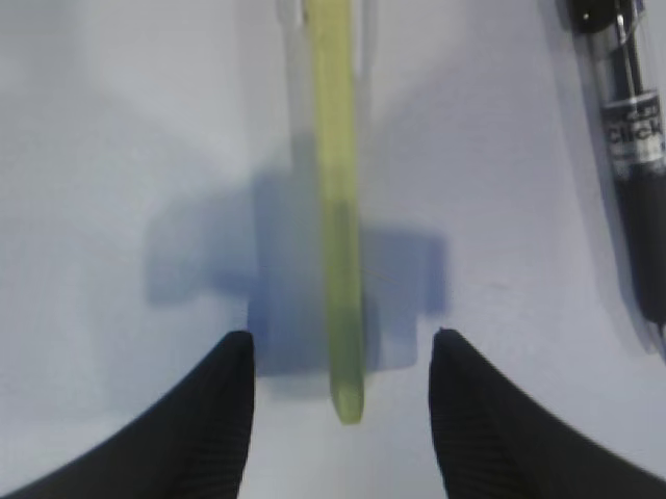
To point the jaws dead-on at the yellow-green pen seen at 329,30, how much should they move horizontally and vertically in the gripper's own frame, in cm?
Left 0.3 cm / up 7.4 cm.

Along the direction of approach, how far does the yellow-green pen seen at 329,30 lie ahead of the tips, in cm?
1.4 cm.

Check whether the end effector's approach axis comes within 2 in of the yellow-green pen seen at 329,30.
No.

